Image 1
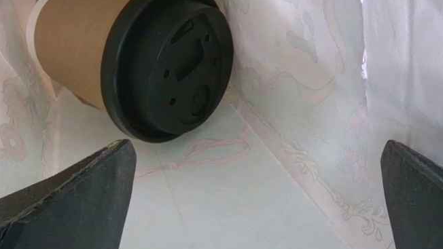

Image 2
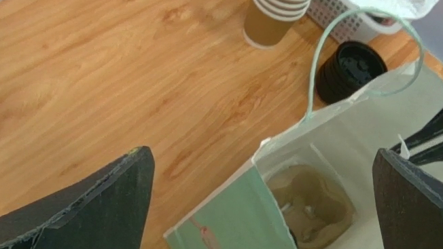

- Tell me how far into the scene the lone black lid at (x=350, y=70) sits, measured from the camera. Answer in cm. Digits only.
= 65.4
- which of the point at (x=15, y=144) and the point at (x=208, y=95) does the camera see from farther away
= point at (x=208, y=95)
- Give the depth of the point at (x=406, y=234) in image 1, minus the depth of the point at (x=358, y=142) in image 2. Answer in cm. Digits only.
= -34.8
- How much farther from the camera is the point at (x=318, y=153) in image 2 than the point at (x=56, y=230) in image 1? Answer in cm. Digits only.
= 44.7
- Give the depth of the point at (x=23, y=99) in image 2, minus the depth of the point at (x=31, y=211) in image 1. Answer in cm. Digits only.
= 47.7
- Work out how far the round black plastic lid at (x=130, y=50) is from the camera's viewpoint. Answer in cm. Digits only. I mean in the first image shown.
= 21.3
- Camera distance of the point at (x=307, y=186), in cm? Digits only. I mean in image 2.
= 57.1
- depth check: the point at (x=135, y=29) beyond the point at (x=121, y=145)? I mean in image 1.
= Yes
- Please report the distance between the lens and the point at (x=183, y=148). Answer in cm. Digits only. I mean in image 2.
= 59.4
